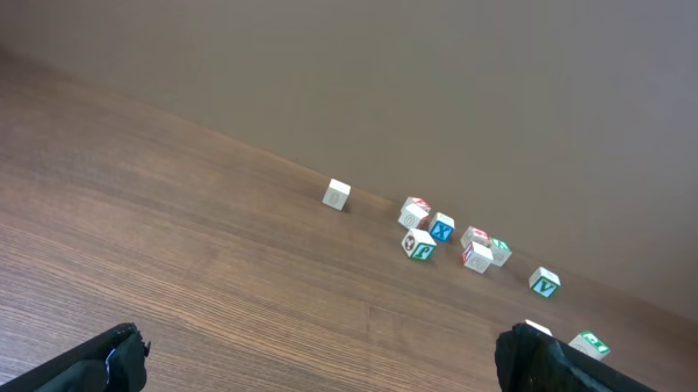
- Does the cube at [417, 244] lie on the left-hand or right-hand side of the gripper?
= right
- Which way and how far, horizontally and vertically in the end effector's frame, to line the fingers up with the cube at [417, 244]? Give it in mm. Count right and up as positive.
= (117, -188)
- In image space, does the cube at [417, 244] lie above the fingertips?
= yes
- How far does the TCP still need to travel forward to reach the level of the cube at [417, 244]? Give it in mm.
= 358
